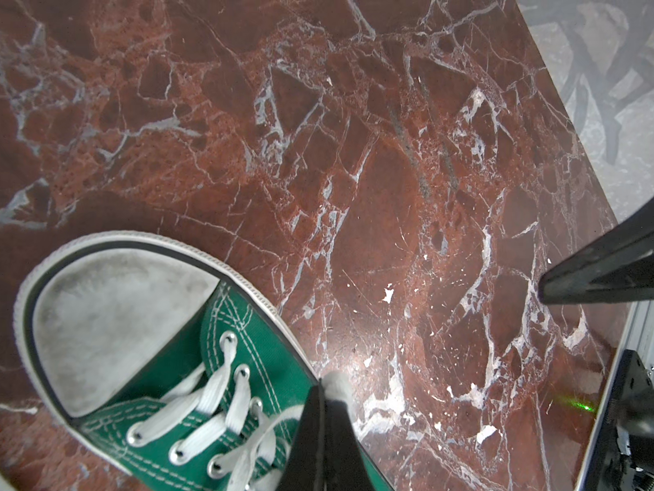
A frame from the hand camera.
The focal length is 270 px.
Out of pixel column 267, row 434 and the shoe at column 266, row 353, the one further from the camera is the shoe at column 266, row 353.
